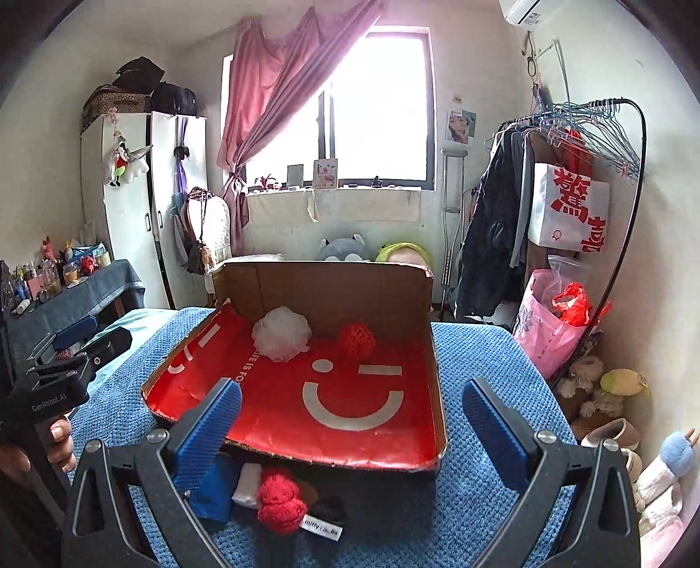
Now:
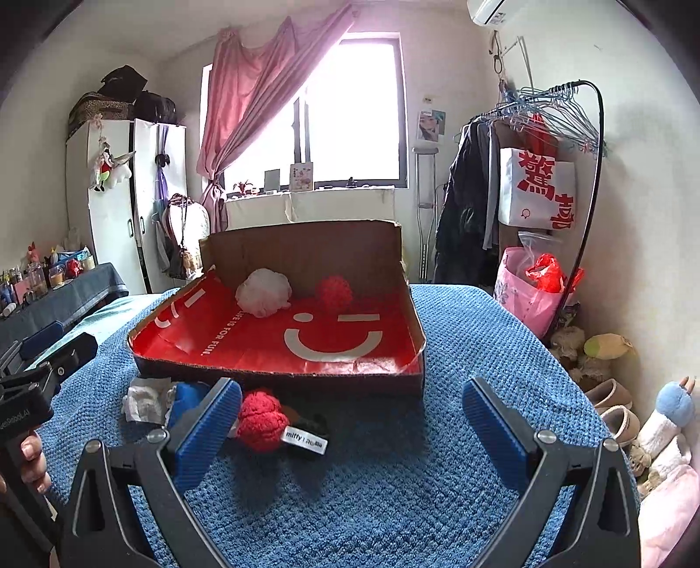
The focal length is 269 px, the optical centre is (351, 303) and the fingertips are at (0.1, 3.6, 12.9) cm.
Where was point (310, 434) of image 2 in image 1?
[327, 523]
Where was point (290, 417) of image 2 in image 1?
[308, 500]
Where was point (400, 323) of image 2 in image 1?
[422, 384]
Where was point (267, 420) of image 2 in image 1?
[287, 511]
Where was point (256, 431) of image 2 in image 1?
[277, 520]
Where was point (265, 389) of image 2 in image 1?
[284, 470]
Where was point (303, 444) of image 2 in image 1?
[319, 532]
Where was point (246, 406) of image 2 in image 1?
[266, 493]
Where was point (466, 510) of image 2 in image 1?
out of view
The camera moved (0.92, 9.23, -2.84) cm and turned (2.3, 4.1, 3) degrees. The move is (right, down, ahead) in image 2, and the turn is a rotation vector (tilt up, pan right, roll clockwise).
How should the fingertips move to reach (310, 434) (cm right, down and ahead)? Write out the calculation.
In image 1: (327, 523)
Lens distortion: too large to triangulate
Depth by eye ~ 18.8 cm
Right of the camera ~ -3.1 cm
Down from the camera ~ 10.1 cm
From the fingertips = (right, down, depth) - fingertips = (-3.1, 10.1, 18.8) - (0.1, 3.6, 12.9) = (-3.2, 6.5, 5.9) cm
Would closing now pinch that exact spot? no
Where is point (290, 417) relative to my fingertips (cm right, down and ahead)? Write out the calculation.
In image 1: (308, 500)
Lens distortion: too large to triangulate
Depth by eye ~ 22.7 cm
Right of the camera ~ -5.5 cm
Down from the camera ~ 10.4 cm
From the fingertips = (right, down, depth) - fingertips = (-5.5, 10.4, 22.7) - (0.1, 3.6, 12.9) = (-5.6, 6.8, 9.8) cm
Would closing now pinch that exact spot? no
